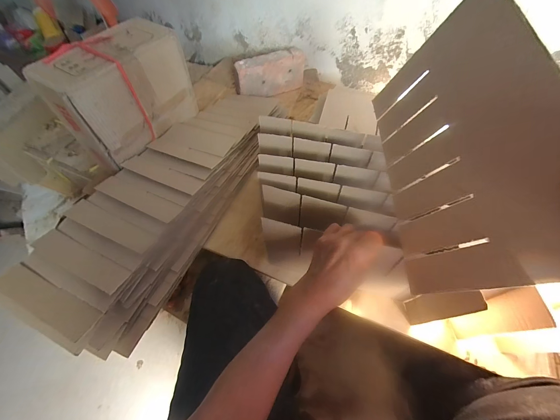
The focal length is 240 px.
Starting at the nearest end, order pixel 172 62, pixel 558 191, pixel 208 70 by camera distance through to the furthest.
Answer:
pixel 558 191
pixel 172 62
pixel 208 70

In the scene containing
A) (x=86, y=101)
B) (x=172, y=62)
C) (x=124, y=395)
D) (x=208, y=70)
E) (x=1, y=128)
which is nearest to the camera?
(x=86, y=101)

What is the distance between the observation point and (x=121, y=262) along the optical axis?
1.507ft

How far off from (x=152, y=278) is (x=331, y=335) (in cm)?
59.1

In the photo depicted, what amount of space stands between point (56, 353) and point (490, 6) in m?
1.259

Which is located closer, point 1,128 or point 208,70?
point 1,128

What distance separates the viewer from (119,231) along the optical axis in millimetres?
479

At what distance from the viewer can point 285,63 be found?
819mm

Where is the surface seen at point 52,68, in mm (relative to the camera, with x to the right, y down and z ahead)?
(-411, -256, 443)

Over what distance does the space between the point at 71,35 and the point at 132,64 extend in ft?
3.012

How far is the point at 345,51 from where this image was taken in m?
0.824

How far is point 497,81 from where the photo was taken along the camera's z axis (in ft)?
0.858

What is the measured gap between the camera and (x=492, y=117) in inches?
10.37

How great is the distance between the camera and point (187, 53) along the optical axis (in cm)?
103.0

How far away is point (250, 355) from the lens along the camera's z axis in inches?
11.83

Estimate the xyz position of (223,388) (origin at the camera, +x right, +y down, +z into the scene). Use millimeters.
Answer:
(-65, 207, 282)

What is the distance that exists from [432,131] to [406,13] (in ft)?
1.919

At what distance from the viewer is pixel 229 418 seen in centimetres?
26.2

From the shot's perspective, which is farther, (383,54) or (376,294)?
(383,54)

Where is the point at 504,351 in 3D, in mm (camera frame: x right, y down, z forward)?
(424, 267, 463)

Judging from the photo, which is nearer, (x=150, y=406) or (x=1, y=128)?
(x=1, y=128)

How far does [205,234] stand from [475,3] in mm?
587

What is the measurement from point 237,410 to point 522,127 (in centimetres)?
41.2
